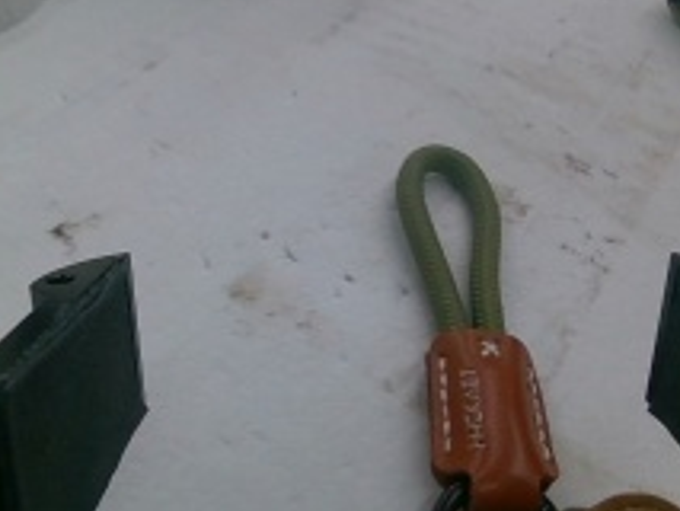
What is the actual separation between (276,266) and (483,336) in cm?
5.5

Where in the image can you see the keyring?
(490,432)

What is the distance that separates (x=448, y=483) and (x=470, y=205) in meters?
0.084

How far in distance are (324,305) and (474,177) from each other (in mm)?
60

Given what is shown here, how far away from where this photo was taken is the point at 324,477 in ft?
0.452

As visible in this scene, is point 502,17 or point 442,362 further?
point 502,17

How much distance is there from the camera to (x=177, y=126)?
210 mm

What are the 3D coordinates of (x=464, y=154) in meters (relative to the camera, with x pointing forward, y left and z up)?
(0.201, -0.036, 0.029)

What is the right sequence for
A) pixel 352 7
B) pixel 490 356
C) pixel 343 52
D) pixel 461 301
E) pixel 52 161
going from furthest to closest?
pixel 352 7, pixel 343 52, pixel 52 161, pixel 461 301, pixel 490 356

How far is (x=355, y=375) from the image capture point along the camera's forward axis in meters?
0.155

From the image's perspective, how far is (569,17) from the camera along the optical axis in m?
0.271

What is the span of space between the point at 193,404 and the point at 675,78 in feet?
0.661

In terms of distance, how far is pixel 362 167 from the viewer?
20.3cm

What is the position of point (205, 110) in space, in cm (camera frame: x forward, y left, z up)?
(21.7, 4.2, 4.5)

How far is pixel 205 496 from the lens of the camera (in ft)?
0.438

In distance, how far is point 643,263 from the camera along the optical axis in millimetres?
184

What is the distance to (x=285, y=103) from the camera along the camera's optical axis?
0.726 ft

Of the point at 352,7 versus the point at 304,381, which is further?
the point at 352,7
